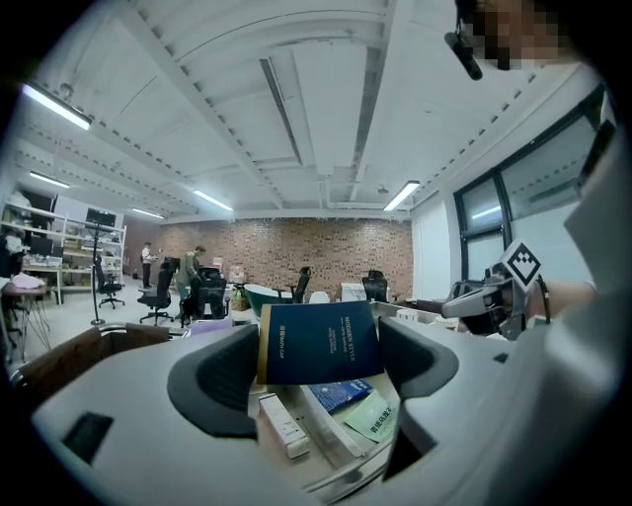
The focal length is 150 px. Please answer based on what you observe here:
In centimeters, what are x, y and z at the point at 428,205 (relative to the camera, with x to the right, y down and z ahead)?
(239.3, -98.8, 273.4)

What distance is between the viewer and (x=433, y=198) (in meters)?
2.528

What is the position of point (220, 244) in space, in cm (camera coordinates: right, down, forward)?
(-273.0, -16.7, 376.9)

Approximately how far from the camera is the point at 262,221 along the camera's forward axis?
12.421ft

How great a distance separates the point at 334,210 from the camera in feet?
11.601

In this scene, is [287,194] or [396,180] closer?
[396,180]

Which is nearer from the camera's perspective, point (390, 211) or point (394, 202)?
point (394, 202)

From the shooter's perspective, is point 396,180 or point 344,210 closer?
point 396,180

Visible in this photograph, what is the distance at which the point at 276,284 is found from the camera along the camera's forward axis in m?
3.614

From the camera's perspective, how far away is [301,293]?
2.554 meters

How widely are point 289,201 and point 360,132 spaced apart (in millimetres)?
2557

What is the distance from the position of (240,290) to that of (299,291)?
70.61 inches

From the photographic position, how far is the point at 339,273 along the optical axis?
138.47 inches

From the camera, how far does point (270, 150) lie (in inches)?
75.60

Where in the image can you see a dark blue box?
(318, 341)

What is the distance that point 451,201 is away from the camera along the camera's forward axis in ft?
7.117

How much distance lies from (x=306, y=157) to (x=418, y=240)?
3.090 m

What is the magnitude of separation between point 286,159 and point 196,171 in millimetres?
1808
